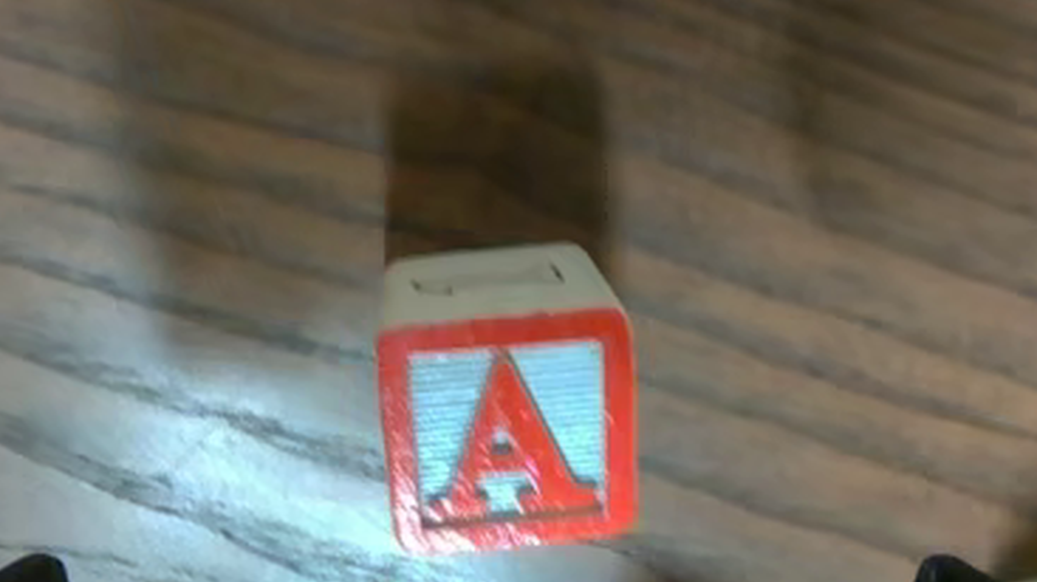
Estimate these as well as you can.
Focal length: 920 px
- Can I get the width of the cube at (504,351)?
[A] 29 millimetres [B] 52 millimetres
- [A]
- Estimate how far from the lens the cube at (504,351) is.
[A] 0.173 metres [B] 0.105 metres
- [B]
